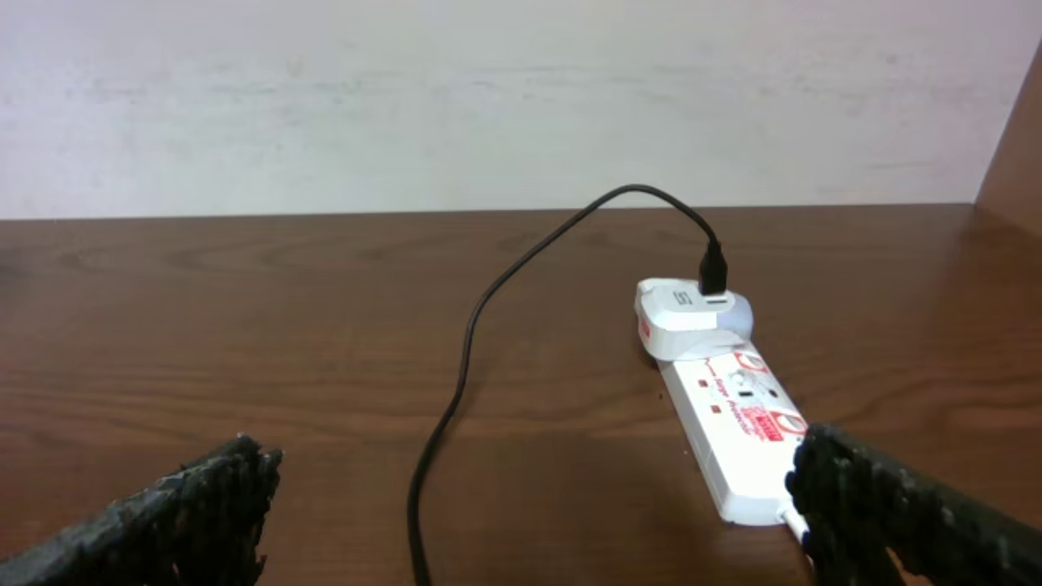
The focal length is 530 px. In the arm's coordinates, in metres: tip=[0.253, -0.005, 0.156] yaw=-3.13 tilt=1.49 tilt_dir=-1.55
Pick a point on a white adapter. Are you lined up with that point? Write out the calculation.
White adapter: at (743, 422)
Where the gripper would land if lowered vertically: below the image
Error right in the image ≈ 0.124 m
Error up in the image ≈ 0.159 m
Image right, in the arm's axes = (cos(yaw), sin(yaw)) = (cos(-3.13), sin(-3.13)) = (-1.000, -0.012)
Image up, in the arm's axes = (-sin(yaw), cos(yaw)) = (0.012, -1.000)
Move = error right · image right + error up · image up = 0.124 · (-1.000, -0.012) + 0.159 · (0.012, -1.000) = (-0.122, -0.160) m
New position = tip + move = (0.253, -0.005) + (-0.122, -0.160) = (0.131, -0.165) m
Length of the move = √((-0.122)² + (-0.160)²) = 0.201 m
Lined up (within 0.02 m)? 0.201 ≥ 0.02, so no
